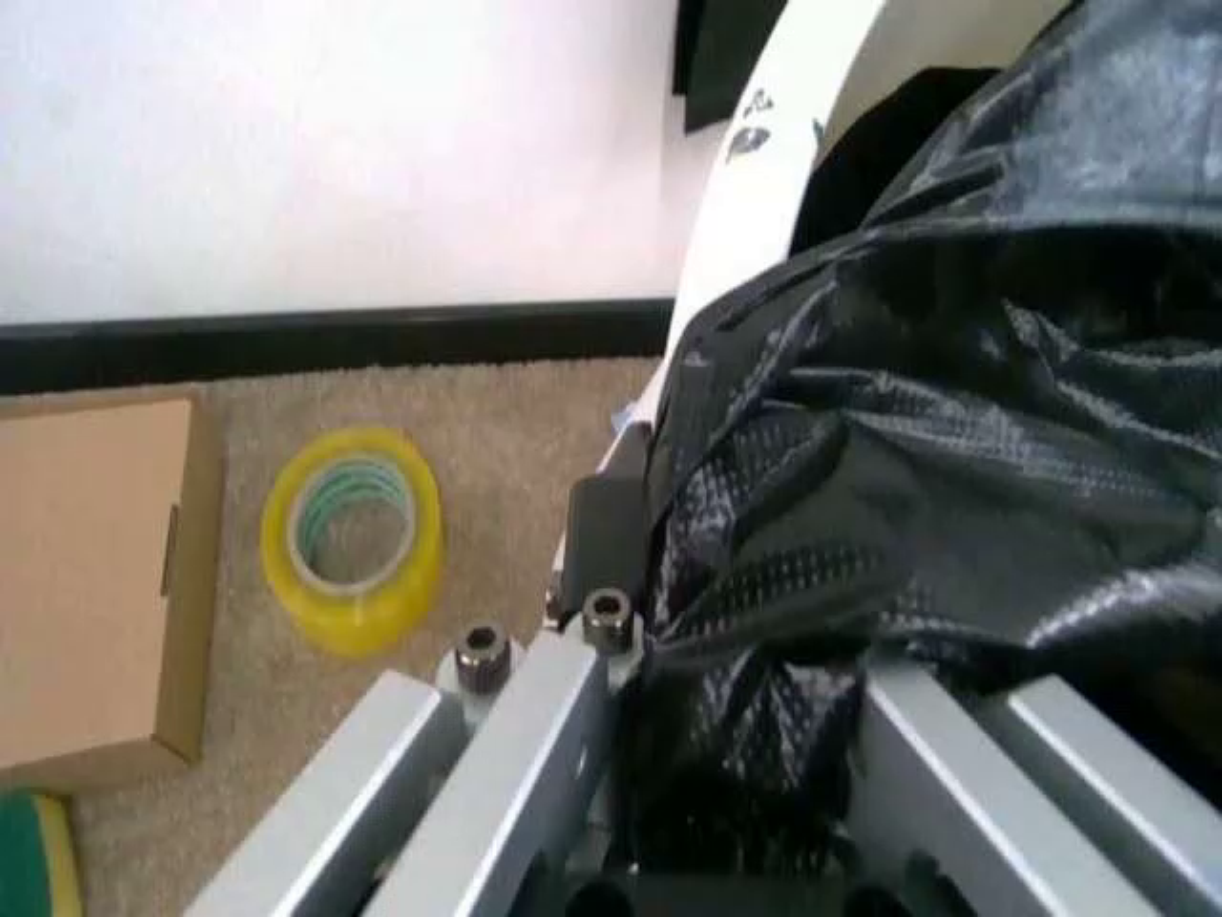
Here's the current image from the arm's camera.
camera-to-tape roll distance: 18 in
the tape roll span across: 5 in
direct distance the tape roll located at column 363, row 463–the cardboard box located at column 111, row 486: 6 in
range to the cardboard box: 16 in
